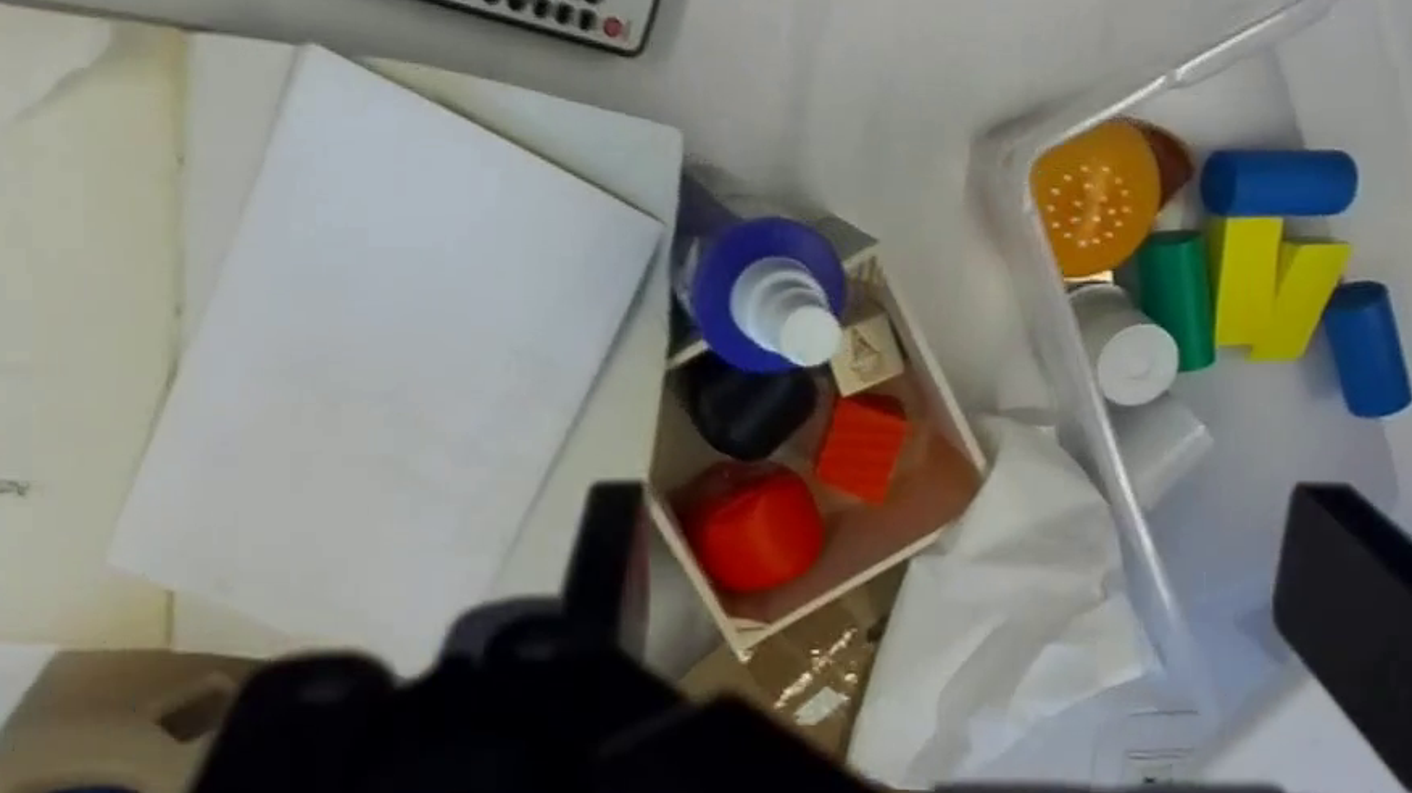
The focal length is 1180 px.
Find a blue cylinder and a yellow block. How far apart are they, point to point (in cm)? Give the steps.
Blue cylinder: pixel (1283, 182), depth ~ 51.6 cm
Yellow block: pixel (1312, 258), depth ~ 54.2 cm
Gap across the image ~ 3.9 cm
Depth gap = 54.2 - 51.6 = 2.6 cm
Total distance = sqrt(gap across the image**2 + depth gap**2) = sqrt(3.9**2 + 2.6**2) = 4.7 cm
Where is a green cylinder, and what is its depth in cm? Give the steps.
Position in the image: (1175, 303)
Edge pixels: (1165, 233), (1184, 372)
Size in the image = sqrt((1184 - 1165)**2 + (372 - 233)**2) = 140 px
Real size ~ 6.6 cm
Distance = focal length * real size / size in the image = 1180 * 6.6 / 140 = 55.6 cm
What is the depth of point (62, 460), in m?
0.444
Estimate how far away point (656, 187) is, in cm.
41.6
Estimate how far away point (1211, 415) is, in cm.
58.7
